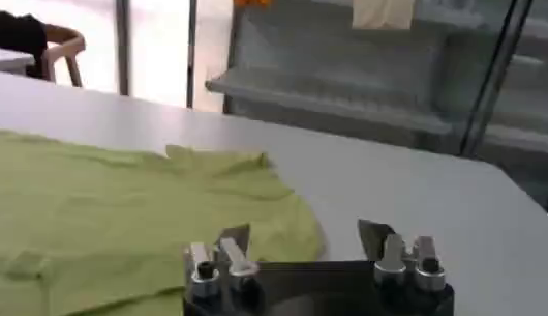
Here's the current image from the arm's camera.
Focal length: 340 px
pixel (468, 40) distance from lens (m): 1.36
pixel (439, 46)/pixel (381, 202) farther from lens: pixel (439, 46)
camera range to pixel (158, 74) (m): 1.97
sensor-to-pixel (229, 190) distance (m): 0.44
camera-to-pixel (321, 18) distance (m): 1.47
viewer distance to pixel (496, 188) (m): 0.56
